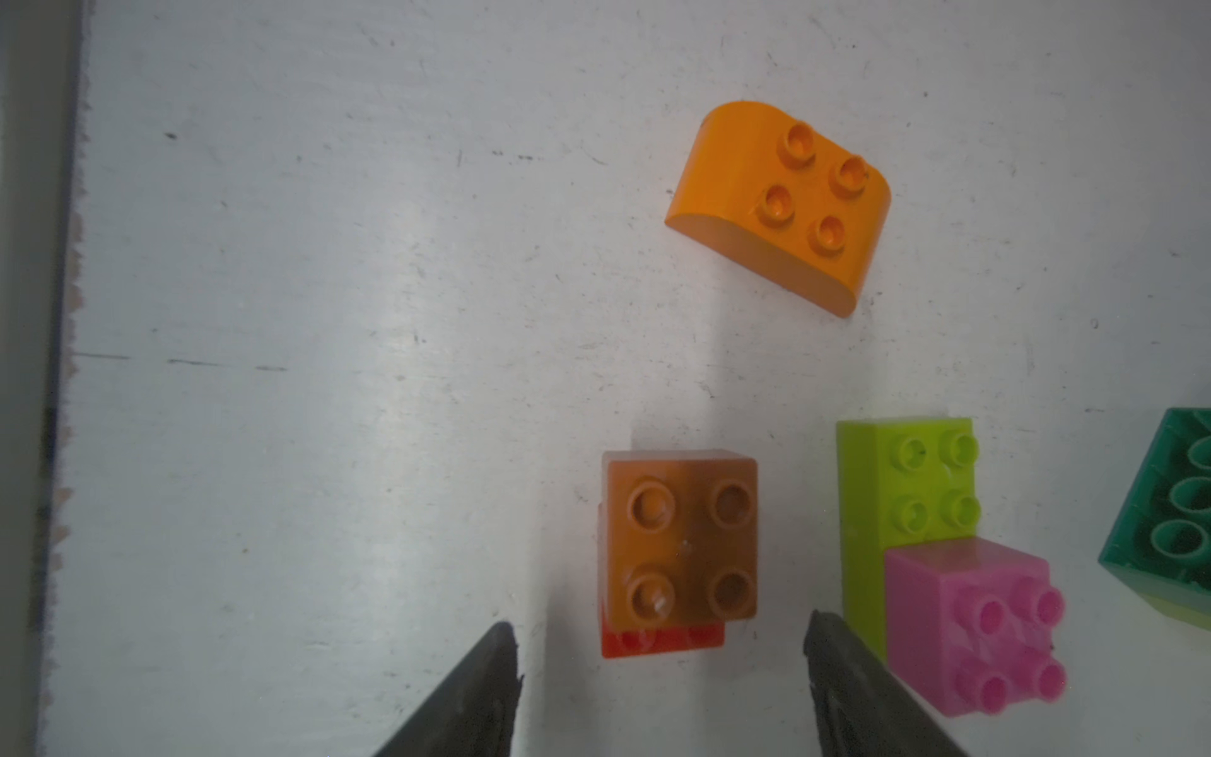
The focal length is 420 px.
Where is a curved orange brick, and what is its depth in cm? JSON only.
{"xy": [780, 203], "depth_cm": 11.4}
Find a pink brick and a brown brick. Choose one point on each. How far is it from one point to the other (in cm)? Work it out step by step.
Pink brick: pixel (982, 623), depth ≈ 10.2 cm
Brown brick: pixel (680, 534), depth ≈ 9.2 cm
Difference across the image ≈ 7.8 cm
Depth difference = 10.2 - 9.2 = 1.0 cm
Straight-line distance = √(difference across the image² + depth difference²) = √(7.8² + 1.0²) = 7.9 cm
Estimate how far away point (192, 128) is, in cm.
10.3
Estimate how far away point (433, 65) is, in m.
0.113
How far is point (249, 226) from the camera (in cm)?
10.5
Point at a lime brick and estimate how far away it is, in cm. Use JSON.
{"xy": [904, 479], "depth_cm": 12.0}
